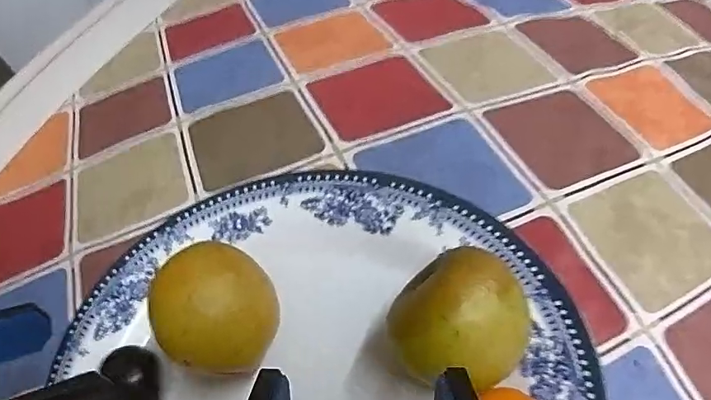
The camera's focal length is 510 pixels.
### In a Ken Burns effect going from the yellow pear seen at (x=213, y=307) to the green pear seen at (x=456, y=314), does the view drift right or left?
Right.

### Which way could the dark plum slide in the image and risk hitting the green pear seen at (x=456, y=314), left or right?
Right.

